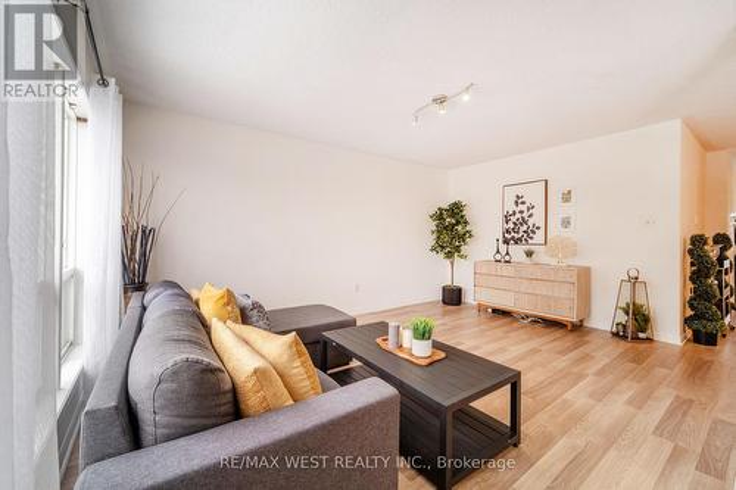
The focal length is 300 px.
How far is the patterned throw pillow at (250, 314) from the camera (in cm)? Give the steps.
Endpoints: (236, 294), (269, 329)
Real span ≈ 32.8 cm
Apparent span = sqrt((269 - 236)^2 + (329 - 294)^2) = 48 px
Distance from the camera = focal length * real span / apparent span = 300 * 32.8 / 48 = 205.0 cm
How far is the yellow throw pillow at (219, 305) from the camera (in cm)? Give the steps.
Endpoints: (197, 304), (238, 304)
Real span ≈ 24.9 cm
Apparent span = 238 - 197 = 41 px
Distance from the camera = focal length * real span / apparent span = 300 * 24.9 / 41 = 182.2 cm
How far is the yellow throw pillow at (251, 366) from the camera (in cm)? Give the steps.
Endpoints: (213, 318), (254, 416)
Real span ≈ 35.4 cm
Apparent span = sqrt((254 - 213)^2 + (416 - 318)^2) = 106 px
Distance from the camera = focal length * real span / apparent span = 300 * 35.4 / 106 = 100.2 cm
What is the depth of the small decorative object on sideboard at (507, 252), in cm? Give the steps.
Endpoints: (507, 242), (507, 263)
Real span ≈ 33.2 cm
Apparent span = 263 - 242 = 21 px
Distance from the camera = focal length * real span / apparent span = 300 * 33.2 / 21 = 474.3 cm
